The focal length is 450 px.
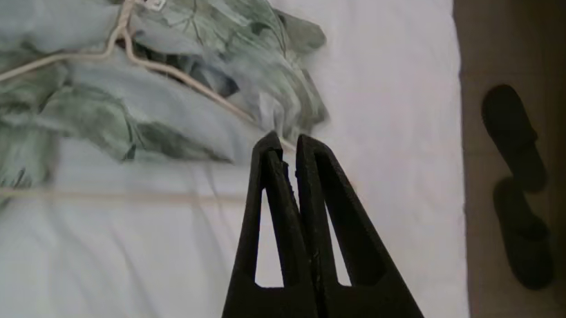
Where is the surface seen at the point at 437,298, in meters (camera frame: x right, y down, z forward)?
(0.141, 0.128, 0.409)

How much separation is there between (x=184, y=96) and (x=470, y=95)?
3.082ft

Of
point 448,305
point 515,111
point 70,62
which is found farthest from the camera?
point 515,111

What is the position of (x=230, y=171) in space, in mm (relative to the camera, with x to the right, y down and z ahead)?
(-44, 10, 362)

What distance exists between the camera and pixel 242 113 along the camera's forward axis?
13.14 inches

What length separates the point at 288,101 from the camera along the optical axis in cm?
33.6

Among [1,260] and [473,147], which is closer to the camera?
[1,260]

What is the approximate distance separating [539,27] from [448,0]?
2.831 ft

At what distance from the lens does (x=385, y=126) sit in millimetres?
403

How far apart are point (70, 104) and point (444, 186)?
1.073ft

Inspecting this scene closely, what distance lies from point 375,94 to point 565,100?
37.42 inches

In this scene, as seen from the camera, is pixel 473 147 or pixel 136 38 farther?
pixel 473 147

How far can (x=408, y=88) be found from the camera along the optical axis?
1.357 ft

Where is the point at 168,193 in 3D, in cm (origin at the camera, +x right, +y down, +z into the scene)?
(-9.2, 2.8, 35.0)

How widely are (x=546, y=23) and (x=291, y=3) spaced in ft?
3.35

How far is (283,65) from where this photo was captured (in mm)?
337

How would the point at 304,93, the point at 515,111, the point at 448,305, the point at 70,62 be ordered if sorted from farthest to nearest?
1. the point at 515,111
2. the point at 448,305
3. the point at 304,93
4. the point at 70,62

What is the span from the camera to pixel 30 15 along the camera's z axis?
26.5cm

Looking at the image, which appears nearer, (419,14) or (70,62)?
(70,62)

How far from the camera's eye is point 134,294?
340 mm

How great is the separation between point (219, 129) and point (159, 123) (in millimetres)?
43

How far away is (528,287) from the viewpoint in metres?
1.10

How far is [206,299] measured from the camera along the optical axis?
35.2 cm
